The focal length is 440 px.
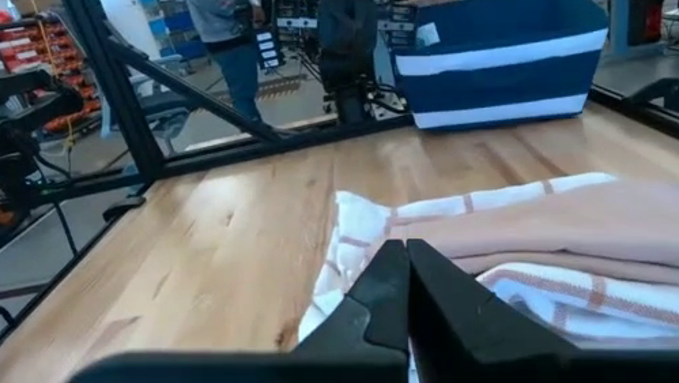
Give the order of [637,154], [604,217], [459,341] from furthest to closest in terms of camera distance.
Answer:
[637,154], [604,217], [459,341]

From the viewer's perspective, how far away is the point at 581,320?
0.24 metres

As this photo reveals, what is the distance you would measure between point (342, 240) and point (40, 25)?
172.33 inches

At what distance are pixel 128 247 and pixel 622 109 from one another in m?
0.67

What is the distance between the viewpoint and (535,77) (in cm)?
58.1

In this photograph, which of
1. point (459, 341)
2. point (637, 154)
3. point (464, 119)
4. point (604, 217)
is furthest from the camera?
point (464, 119)

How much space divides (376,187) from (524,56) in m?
0.26

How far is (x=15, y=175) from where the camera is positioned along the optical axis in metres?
0.79

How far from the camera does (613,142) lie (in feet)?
1.64

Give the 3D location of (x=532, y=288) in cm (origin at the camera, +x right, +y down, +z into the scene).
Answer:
(10.8, 5.4, 24.1)

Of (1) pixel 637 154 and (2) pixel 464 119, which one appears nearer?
(1) pixel 637 154

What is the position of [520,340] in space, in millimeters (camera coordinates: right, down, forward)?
(25, 21, 60)

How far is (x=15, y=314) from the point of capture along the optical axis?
476mm

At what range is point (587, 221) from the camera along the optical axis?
0.27 metres

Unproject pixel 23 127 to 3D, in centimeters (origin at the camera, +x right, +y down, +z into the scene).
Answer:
(-53.6, -10.9, 77.6)

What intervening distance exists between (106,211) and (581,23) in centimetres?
74.2

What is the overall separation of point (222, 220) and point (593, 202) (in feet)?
1.38

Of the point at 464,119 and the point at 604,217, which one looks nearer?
the point at 604,217

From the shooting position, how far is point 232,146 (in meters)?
0.79

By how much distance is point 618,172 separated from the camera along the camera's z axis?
436 mm

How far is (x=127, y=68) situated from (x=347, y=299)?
0.77 meters

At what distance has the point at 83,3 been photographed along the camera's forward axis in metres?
0.68

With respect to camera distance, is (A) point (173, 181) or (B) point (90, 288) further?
(A) point (173, 181)
